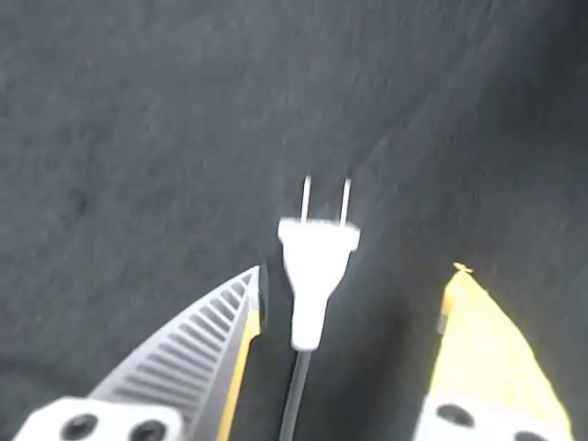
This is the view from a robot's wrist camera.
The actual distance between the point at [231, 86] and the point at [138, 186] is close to 3.8 cm.
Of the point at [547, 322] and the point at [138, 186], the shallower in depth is the point at [138, 186].
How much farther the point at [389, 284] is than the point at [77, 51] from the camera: 2.9 cm.
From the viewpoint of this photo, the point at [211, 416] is 8.1 cm away.
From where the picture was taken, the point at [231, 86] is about 12.0 cm away.
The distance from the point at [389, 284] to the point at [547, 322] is 6.7 cm.
